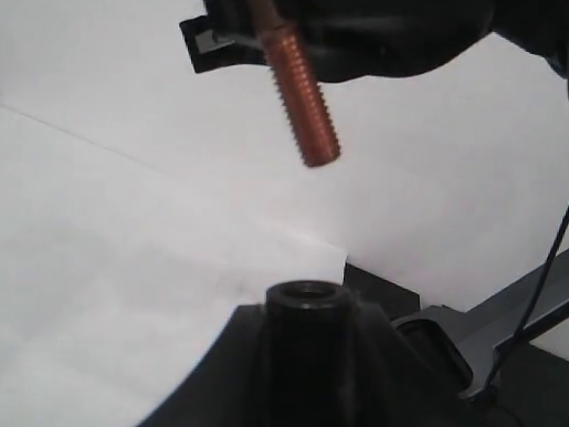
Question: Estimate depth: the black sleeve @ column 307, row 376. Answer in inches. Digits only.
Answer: 4.1

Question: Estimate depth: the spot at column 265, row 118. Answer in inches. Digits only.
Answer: 30.0

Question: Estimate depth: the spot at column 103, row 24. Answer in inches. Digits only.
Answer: 29.3

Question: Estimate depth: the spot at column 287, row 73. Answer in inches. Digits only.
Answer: 6.4

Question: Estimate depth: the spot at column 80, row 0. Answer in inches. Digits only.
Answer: 28.9

